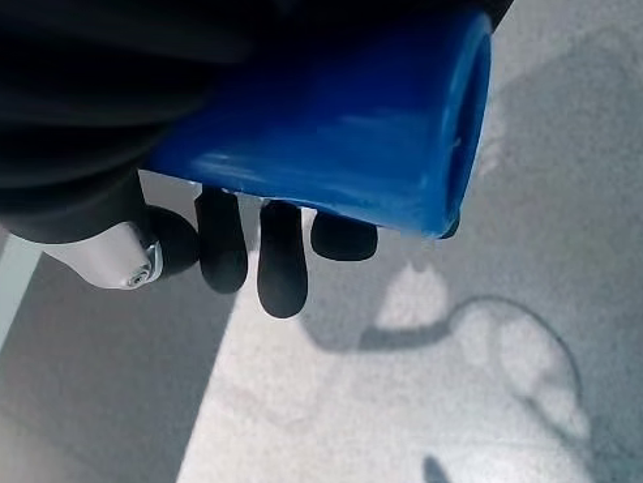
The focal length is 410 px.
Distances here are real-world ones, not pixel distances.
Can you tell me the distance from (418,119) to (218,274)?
76mm

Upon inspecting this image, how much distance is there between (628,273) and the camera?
360 millimetres

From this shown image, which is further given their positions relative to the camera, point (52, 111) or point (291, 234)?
point (291, 234)

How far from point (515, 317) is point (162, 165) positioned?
357 millimetres

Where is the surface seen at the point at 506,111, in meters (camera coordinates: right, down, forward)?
(0.188, -0.131, 0.445)

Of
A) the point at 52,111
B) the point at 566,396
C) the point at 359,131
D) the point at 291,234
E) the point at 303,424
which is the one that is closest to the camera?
the point at 52,111

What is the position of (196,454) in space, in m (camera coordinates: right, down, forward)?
(-0.128, 0.218, 0.402)

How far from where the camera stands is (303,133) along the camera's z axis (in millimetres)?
74

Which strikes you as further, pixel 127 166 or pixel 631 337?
pixel 631 337

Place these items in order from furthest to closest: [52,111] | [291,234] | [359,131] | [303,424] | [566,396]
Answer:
[303,424] → [566,396] → [291,234] → [359,131] → [52,111]

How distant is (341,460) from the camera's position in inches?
14.35

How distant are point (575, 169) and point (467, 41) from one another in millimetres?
398

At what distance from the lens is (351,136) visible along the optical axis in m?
0.072

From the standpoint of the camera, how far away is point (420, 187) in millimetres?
73

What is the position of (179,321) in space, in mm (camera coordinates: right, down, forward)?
(-163, 92, 459)

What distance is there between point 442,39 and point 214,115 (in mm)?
42

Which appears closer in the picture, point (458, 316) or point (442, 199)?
point (442, 199)

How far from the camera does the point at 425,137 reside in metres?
0.070

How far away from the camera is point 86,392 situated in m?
0.464

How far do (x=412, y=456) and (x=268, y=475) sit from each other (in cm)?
13.7

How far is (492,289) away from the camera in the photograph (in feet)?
1.259

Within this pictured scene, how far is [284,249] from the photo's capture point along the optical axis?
0.124 m

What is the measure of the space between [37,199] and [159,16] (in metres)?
0.035
